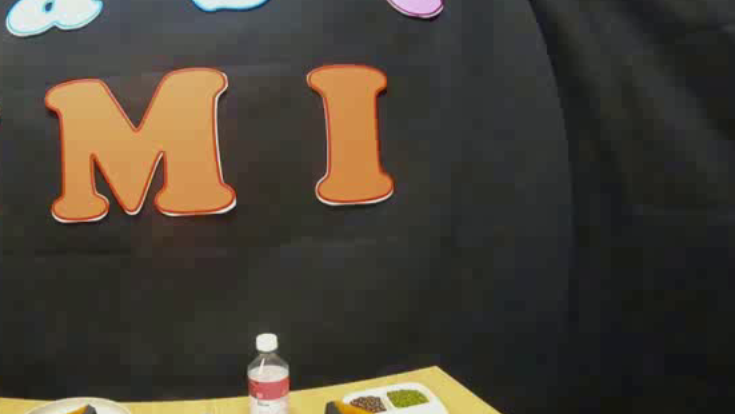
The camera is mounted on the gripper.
- I'd like the distance from the camera to the white two-part dish at (402, 402). [mm] Digits only.
= 634
- How much distance separates the camera from pixel (26, 86), in mm? Digits only.
= 622
- Which lies at the greater depth: pixel (204, 114) or pixel (431, 54)?
= pixel (431, 54)
- Who's closer to the camera, pixel (252, 346) or pixel (52, 407)?
= pixel (52, 407)
- Depth reading at pixel (387, 67), in mm? Digits only.
= 860
